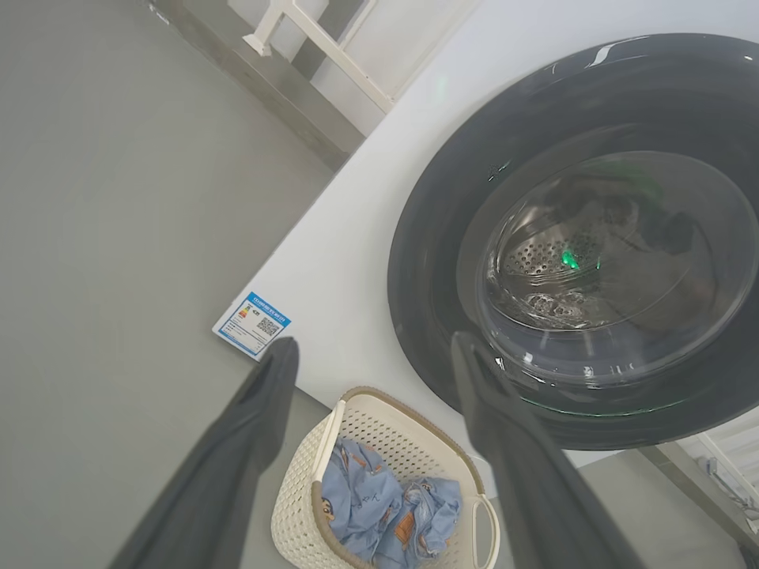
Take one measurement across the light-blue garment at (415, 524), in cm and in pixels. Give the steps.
True span: about 7.0 cm
Edges: (398, 516), (447, 540)
Span in the image = sqrt((447 - 398)^2 + (540 - 516)^2) = 55 px
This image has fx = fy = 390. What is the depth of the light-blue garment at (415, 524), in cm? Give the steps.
Depth = focal length * true span / span in the image = 390 * 7.0 / 55 = 49.6 cm
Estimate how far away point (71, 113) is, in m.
0.631
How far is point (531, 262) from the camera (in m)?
0.470
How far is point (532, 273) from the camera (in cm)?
47.9
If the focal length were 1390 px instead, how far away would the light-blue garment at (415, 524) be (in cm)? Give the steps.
Depth = focal length * true span / span in the image = 1390 * 7.0 / 55 = 176.9 cm
